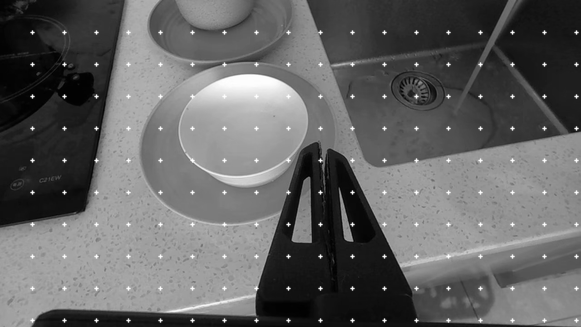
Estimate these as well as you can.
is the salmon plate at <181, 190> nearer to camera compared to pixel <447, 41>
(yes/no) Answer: yes
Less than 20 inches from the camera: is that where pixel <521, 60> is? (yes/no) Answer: no
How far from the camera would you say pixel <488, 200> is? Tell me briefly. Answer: About 11.7 inches from the camera.
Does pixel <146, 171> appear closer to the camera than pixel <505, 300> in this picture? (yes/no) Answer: yes
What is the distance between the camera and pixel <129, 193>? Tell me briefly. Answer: About 12.3 inches.
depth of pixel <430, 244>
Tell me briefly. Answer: I'd say 11.0 inches.
